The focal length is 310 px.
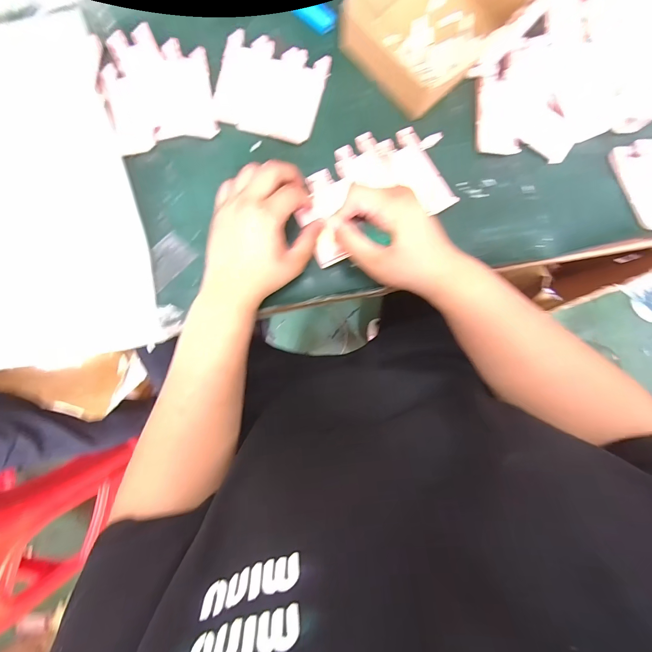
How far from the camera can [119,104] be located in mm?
360

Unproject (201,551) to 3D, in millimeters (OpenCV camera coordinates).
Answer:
(-89, 161, 224)

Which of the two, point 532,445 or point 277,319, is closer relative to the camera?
point 532,445

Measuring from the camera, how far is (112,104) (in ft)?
1.180

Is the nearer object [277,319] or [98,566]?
[98,566]

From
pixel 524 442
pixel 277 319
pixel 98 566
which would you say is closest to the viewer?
pixel 524 442

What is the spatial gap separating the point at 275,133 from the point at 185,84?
0.384ft

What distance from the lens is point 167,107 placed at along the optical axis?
364 mm

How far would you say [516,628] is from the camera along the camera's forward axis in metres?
0.149

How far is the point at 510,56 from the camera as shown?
37.4 centimetres

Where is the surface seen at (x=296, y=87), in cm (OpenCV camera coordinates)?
(-3.5, -28.4, 37.2)

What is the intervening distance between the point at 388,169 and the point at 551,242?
0.682 ft

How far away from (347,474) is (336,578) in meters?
0.069

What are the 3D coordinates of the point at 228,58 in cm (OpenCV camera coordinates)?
(-11.6, -31.7, 37.0)

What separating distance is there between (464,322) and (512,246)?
13.4 cm

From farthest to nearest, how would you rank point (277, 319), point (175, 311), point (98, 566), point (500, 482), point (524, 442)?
1. point (277, 319)
2. point (175, 311)
3. point (98, 566)
4. point (524, 442)
5. point (500, 482)

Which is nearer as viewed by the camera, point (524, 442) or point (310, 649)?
point (310, 649)

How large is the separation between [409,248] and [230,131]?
260 millimetres

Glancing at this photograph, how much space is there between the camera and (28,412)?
0.552 meters

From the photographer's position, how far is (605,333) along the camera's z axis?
43.63 inches

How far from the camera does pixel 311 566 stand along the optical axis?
18.9 centimetres

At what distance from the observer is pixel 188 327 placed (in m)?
0.319

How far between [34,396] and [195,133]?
566mm
